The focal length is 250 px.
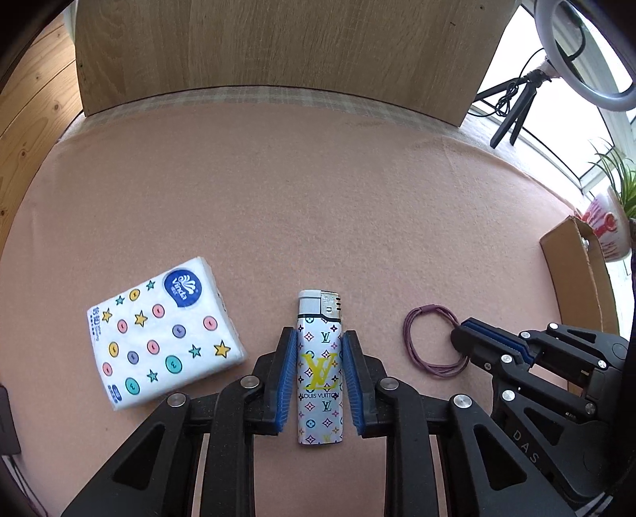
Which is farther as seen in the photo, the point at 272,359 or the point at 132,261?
the point at 132,261

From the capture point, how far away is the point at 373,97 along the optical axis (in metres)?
0.248

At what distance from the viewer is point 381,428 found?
0.200ft

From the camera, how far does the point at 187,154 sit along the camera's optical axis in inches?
6.37

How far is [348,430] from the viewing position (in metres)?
0.113

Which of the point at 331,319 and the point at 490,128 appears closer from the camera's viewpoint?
the point at 331,319

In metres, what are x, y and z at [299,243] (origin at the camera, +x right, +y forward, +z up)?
(-0.012, 0.149, 0.017)

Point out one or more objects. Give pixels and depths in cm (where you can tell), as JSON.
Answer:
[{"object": "wooden board", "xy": [278, 48]}, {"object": "white patterned lighter", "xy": [320, 370], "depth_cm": 10.6}, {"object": "potted plant", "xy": [612, 223]}, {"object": "pink felt table", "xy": [318, 191], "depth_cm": 16.8}, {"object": "white tissue pack", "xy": [163, 334], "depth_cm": 8.8}, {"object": "hair tie", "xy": [429, 342]}]

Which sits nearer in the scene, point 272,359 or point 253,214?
point 272,359

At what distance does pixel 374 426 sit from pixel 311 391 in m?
0.046

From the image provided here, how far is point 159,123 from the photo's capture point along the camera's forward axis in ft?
0.567

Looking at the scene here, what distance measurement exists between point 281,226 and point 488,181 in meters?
0.259

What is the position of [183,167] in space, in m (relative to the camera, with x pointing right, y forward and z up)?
(-0.106, 0.156, 0.081)

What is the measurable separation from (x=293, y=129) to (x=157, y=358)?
20.3 cm

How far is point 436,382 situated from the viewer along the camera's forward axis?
0.132m

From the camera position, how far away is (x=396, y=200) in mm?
181

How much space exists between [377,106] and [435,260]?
0.690 feet

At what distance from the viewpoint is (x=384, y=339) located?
0.137m
